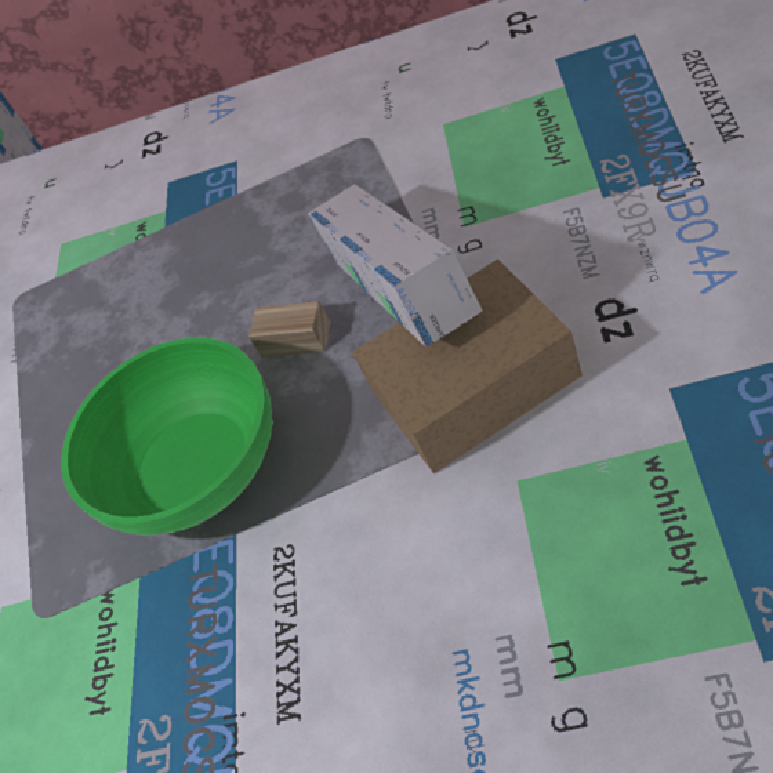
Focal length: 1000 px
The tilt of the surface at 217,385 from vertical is 47 degrees.
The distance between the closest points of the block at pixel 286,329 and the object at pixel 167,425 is 2.7 centimeters.
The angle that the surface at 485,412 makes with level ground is 90 degrees.
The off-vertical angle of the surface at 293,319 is 90 degrees.
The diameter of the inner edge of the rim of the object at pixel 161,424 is 13.1 centimeters.
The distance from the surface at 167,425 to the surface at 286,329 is 10.6 centimeters.
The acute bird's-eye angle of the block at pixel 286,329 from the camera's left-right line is 8 degrees.
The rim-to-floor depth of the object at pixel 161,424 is 4.3 centimeters.
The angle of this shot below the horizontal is 49 degrees.
